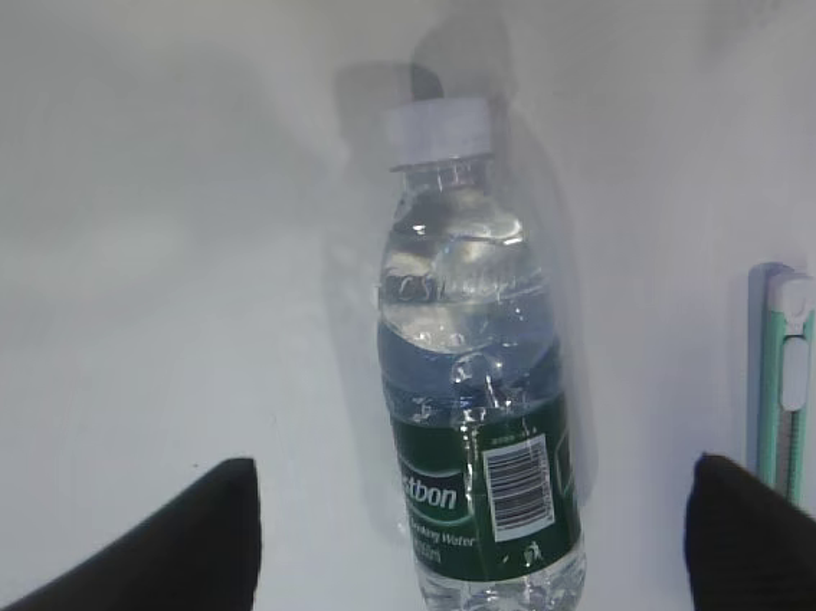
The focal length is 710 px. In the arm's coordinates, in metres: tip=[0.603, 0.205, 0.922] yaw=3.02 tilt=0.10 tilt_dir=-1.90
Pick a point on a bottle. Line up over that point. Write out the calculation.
Bottle: at (468, 344)
Where the gripper would land: (464, 347)
Offset right in the image ~ 0.001 m
Offset up in the image ~ 0.001 m
Image right, in the arm's axes = (cos(yaw), sin(yaw)) = (cos(3.02), sin(3.02)) = (-0.993, 0.121)
Image up, in the arm's axes = (-sin(yaw), cos(yaw)) = (-0.121, -0.993)
Move = offset right * image right + offset up * image up = 0.001 * (-0.993, 0.121) + 0.001 * (-0.121, -0.993) = (-0.001, -0.001) m
Target = tip + move = (0.603, 0.205) + (-0.001, -0.001) = (0.602, 0.204) m
Length of the move = sqrt((-0.001)**2 + (-0.001)**2) = 0.001 m
Lined up already (within 0.02 m)? 0.001 < 0.02, so yes
